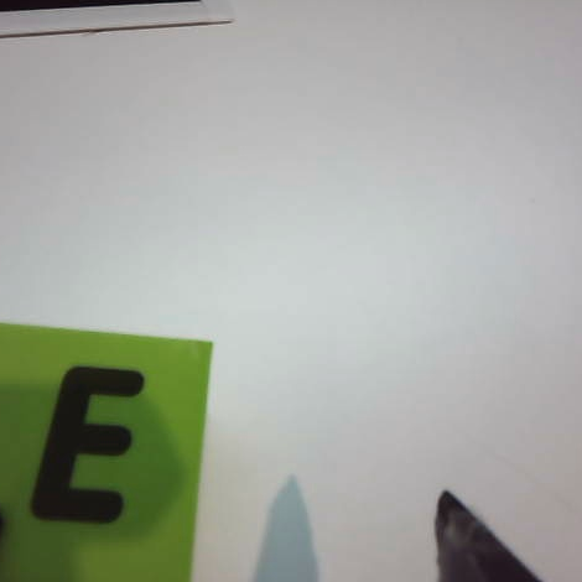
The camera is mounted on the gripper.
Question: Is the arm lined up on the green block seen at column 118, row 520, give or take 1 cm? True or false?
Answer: false

